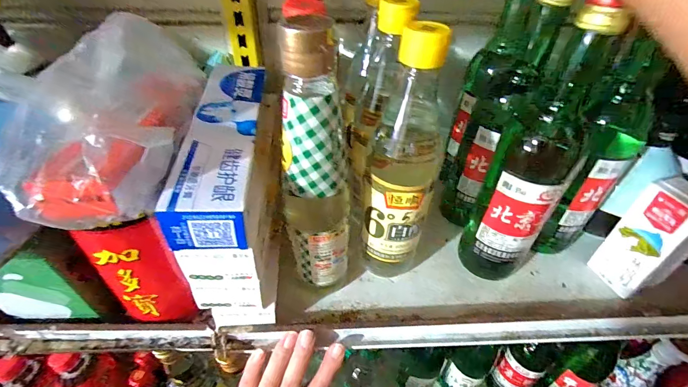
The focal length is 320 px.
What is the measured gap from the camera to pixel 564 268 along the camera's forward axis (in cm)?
37.4

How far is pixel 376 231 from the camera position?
310mm

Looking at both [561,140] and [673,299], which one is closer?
[561,140]

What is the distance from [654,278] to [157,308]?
0.463 m

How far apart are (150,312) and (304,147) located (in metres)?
0.212

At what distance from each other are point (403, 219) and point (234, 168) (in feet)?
0.488

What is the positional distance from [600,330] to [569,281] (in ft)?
0.175

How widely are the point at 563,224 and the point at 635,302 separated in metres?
0.098

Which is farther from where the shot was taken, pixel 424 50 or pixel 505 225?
pixel 505 225

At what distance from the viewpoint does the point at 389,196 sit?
0.272 metres

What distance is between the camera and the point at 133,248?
0.773 feet

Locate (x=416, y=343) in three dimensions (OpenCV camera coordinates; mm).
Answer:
(72, 149, 322)

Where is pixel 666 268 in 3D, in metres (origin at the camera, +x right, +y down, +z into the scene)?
(0.298, 0.069, 0.300)

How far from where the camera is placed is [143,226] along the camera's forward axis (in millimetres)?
224

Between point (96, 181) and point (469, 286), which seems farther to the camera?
point (469, 286)

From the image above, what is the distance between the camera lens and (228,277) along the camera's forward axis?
245mm

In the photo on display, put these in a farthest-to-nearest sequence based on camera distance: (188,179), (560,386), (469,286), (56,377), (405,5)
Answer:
(560,386) > (56,377) > (469,286) > (405,5) > (188,179)

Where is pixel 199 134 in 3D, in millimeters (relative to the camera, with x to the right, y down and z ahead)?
(-109, -44, 243)

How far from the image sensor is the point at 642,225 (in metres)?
0.312

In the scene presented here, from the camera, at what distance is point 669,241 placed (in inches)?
11.47

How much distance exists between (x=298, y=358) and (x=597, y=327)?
29.4 cm

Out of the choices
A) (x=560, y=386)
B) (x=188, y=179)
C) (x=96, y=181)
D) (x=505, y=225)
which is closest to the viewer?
(x=96, y=181)

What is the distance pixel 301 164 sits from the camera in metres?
0.230
